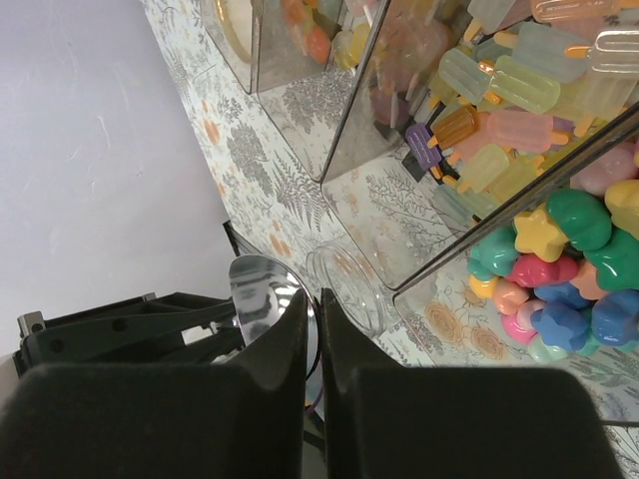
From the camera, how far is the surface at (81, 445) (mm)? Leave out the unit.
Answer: 30
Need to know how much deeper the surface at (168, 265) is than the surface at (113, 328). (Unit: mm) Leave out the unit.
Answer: 625
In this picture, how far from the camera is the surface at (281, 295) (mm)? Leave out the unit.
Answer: 248
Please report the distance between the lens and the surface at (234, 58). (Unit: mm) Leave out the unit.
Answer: 419
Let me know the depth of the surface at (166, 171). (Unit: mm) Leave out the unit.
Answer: 791
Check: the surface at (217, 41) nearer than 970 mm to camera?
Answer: Yes
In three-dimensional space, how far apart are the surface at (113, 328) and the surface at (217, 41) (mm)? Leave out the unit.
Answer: 347
